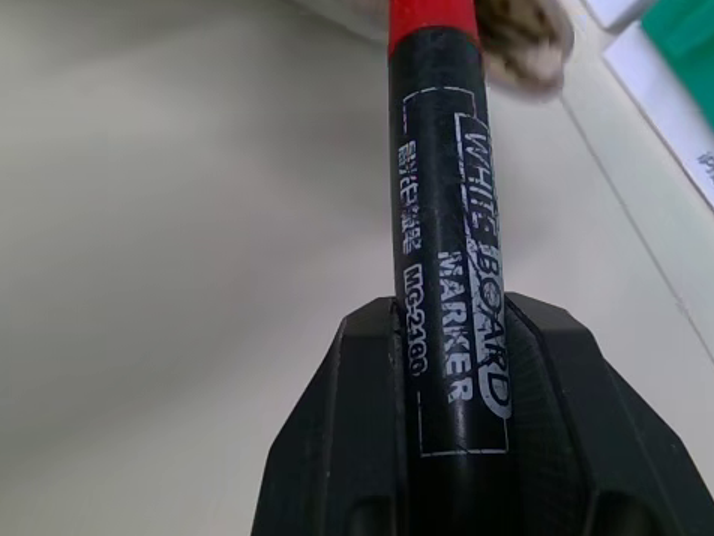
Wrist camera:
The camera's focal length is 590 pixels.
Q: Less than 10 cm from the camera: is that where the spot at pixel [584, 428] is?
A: Yes
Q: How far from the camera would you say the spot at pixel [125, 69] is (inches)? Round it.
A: Approx. 7 in
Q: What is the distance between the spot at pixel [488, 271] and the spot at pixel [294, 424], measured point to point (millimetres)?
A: Approx. 37 mm
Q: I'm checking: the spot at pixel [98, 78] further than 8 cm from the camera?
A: Yes
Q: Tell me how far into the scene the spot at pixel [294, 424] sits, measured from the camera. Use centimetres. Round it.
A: Approx. 7 cm
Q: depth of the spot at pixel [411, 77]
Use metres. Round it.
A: Approx. 0.10 m
